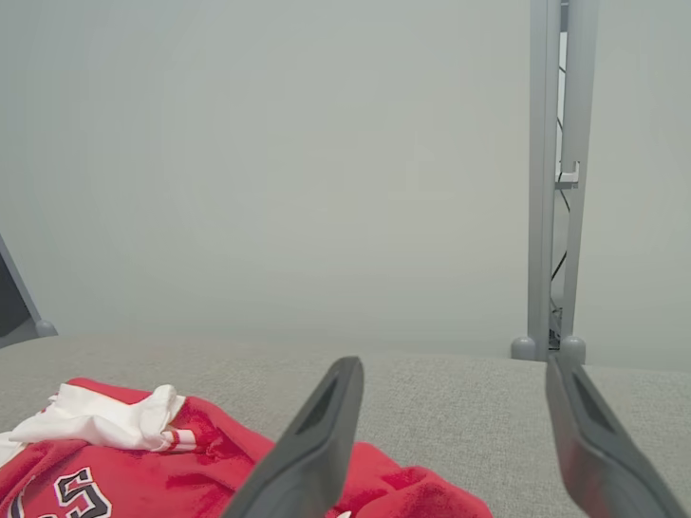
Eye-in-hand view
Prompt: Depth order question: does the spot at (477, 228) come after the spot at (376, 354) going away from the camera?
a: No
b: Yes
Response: b

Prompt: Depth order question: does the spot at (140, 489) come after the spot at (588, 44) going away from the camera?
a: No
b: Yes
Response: a

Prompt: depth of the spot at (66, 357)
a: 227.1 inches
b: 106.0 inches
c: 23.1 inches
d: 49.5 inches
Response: c

